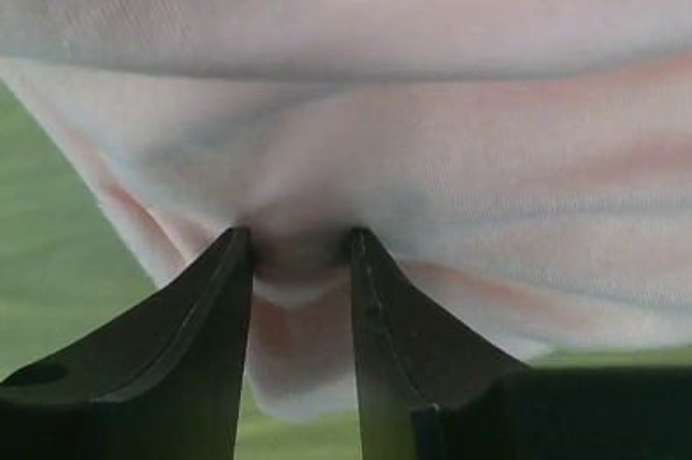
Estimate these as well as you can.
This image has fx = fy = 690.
- What's the lateral misalignment of the pink cloth located at column 520, row 2 relative to the jaws? I need it in centimeters.
- Right: 4.3cm.
- Robot, how far forward along the tool axis is the pink cloth located at column 520, row 2 from your fingertips? I need it in centimeters.
- Approx. 2.6cm.
